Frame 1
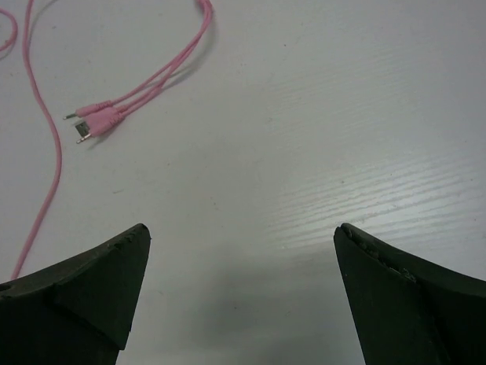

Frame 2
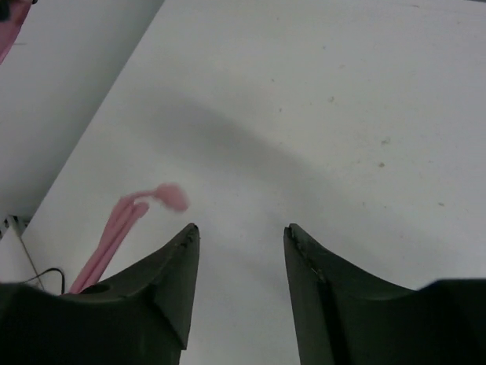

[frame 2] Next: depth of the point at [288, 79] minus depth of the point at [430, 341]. by 38.7 centimeters
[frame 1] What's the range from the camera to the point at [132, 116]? That's 28.7 centimeters.
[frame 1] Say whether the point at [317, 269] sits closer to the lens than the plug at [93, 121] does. Yep.
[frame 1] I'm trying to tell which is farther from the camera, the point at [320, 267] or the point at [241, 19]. Looks like the point at [241, 19].
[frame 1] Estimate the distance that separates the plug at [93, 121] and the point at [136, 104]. It's about 4.6 centimeters.
